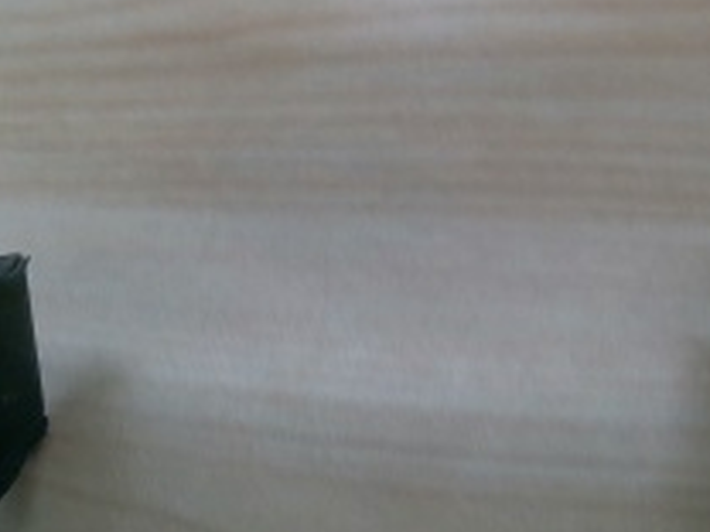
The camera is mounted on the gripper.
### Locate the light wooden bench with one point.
(332, 80)

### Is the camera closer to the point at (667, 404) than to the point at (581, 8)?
yep

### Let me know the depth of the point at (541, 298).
4.2 inches

